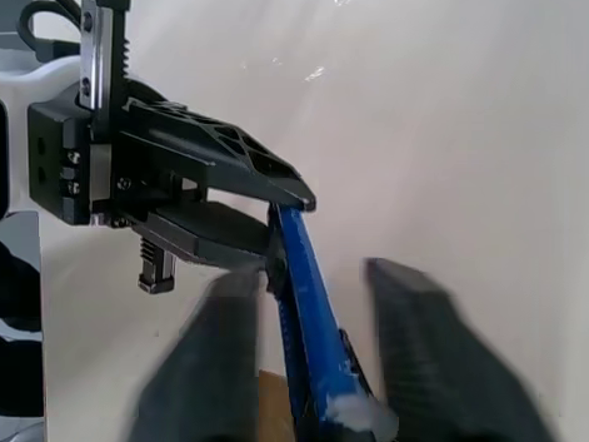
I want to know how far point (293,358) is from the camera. 0.093m
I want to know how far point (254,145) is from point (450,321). 0.092m
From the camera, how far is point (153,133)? 0.151m
